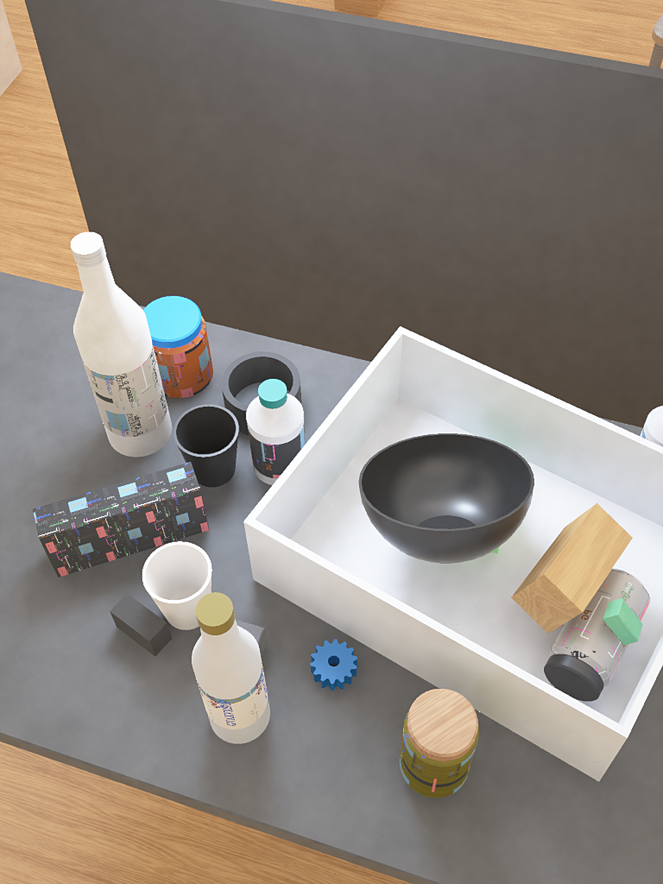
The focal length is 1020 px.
Next: depth of point (x=138, y=261) minus depth of the jar seen at (x=179, y=345). In cm, please.
=> About 66.5 cm
How far is the box seen at (x=121, y=519) away from the block seen at (x=141, y=624)? In cm, please.
=> About 11.1 cm
I need to know: is point (x=386, y=305) nearer the camera than the block seen at (x=141, y=624) is?
=> Nope
Compared with point (x=589, y=407), is the box seen at (x=121, y=519) farther from the camera?
=> Nope
please estimate depth for point (x=187, y=592)
In cm, please.
=> About 107.7 cm
How far is point (x=348, y=728) located from the jar seen at (x=179, y=345)? In cm, please.
=> About 46.3 cm
